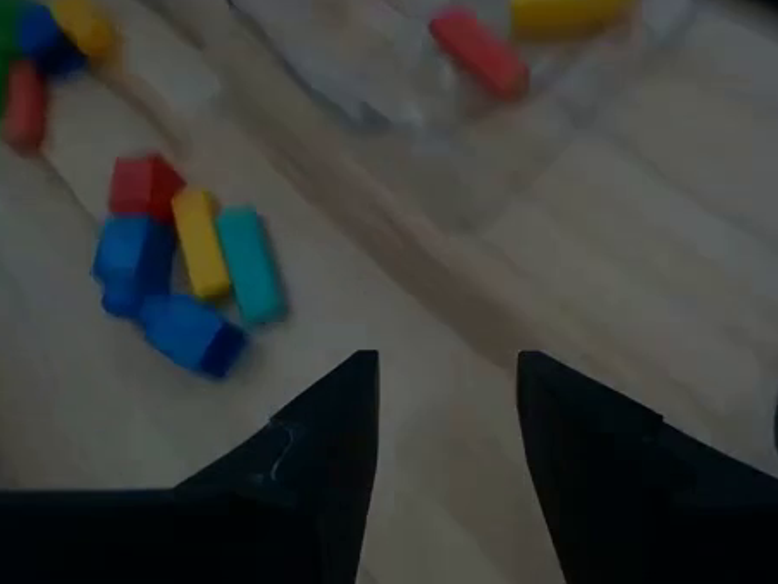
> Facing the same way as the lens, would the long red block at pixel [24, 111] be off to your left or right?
Left
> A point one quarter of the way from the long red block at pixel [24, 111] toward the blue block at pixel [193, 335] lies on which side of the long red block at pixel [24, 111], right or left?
Right
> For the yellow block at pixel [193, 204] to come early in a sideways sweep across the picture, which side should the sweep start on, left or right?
Left
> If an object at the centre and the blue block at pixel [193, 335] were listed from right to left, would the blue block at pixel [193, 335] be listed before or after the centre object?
After
